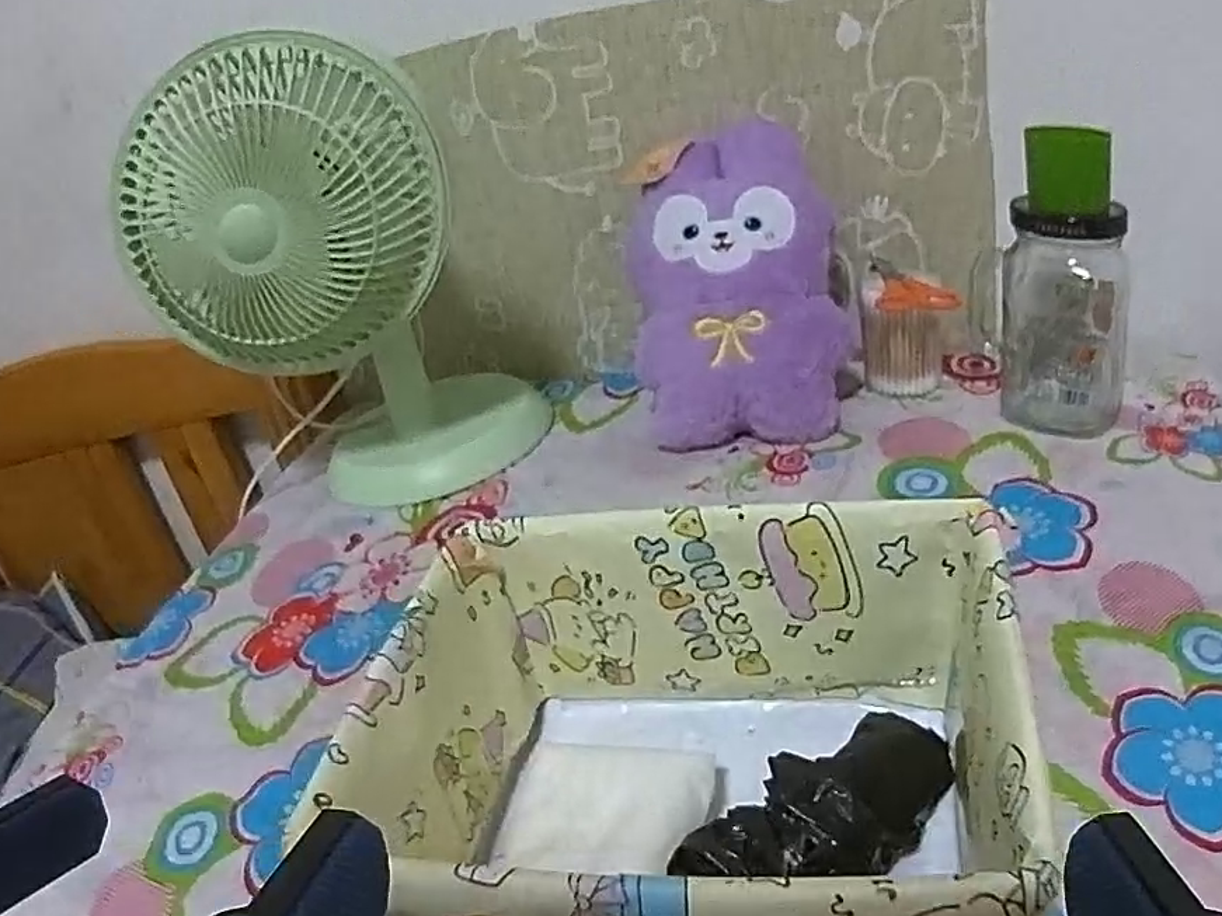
**A caption banner slides in from one edge of the photo. From which edge, bottom or top, must it come to cover the purple plush at (742,342) before the green desk fan at (282,159)?**
bottom

**If a scanner read the photo column by column starting from the right, which would it reach first: the green desk fan at (282,159) or the purple plush at (742,342)?**
the purple plush

**Could the gripper sweep through the whole right half of the photo and hit the part of the yellow cartoon-print fabric box at (890,596)?**
yes

**Which is horizontally closer to the image's left edge, the purple plush at (742,342) or the green desk fan at (282,159)?**
the green desk fan

